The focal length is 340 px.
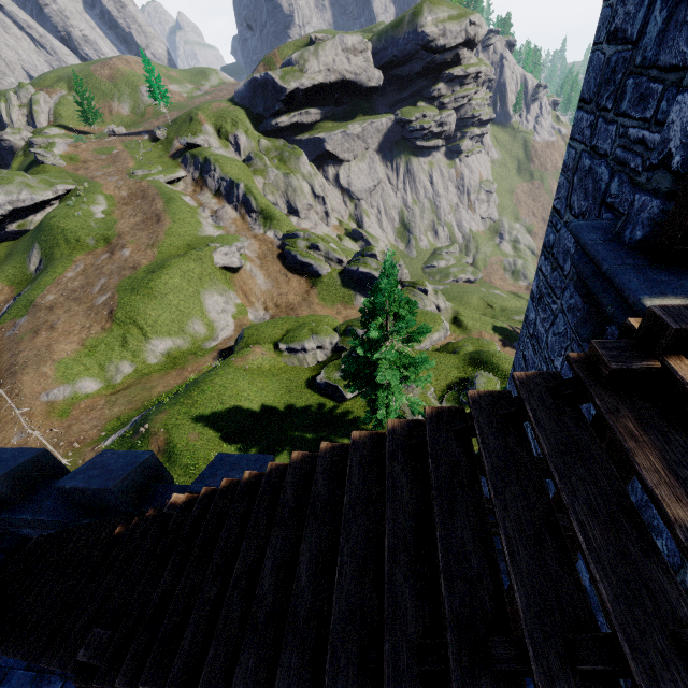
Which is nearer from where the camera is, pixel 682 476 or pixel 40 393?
pixel 682 476

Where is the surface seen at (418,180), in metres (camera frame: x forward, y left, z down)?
(72.88, -15.83, -34.73)

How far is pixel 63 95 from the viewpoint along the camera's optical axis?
2677 inches

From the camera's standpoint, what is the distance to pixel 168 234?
40406 mm

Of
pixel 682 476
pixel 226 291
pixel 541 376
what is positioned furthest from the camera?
pixel 226 291

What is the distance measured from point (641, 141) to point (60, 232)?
5340 centimetres

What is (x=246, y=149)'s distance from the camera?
60.8m

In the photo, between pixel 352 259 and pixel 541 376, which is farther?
pixel 352 259

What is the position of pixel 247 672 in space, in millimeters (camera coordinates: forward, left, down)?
(2301, 643, 2197)

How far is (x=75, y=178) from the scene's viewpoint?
165 ft

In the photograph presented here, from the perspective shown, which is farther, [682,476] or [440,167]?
[440,167]

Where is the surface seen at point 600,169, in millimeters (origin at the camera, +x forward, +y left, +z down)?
(4207, -3136, -2136)

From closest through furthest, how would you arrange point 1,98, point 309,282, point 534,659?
1. point 534,659
2. point 309,282
3. point 1,98

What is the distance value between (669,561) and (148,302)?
1485 inches

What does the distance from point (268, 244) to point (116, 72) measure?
203 feet

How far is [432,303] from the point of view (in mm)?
42531

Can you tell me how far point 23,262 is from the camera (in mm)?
41312

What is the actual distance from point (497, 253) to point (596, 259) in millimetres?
82553

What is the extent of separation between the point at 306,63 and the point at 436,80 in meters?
26.0

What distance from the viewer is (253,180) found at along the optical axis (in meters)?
56.9

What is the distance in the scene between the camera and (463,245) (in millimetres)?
75750

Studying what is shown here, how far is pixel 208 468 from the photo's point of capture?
24.3 ft

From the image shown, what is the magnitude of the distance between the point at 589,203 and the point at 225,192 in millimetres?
54654
